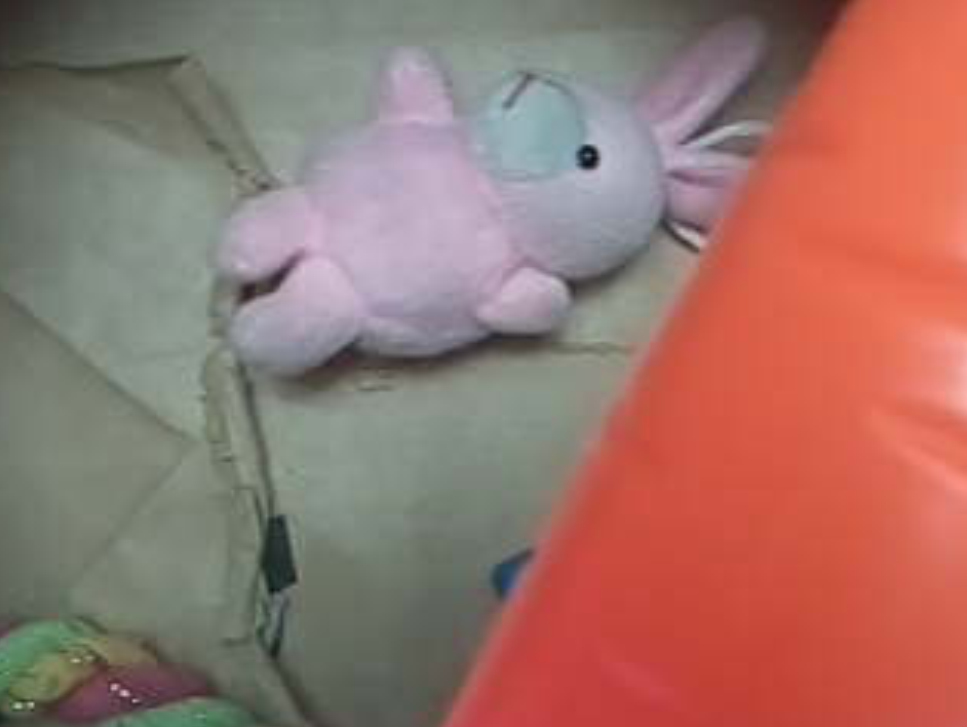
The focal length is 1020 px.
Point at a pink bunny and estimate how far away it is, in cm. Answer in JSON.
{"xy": [435, 232], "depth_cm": 17.4}
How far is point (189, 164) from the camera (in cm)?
18.7
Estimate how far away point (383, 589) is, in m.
0.200
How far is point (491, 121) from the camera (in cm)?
18.0
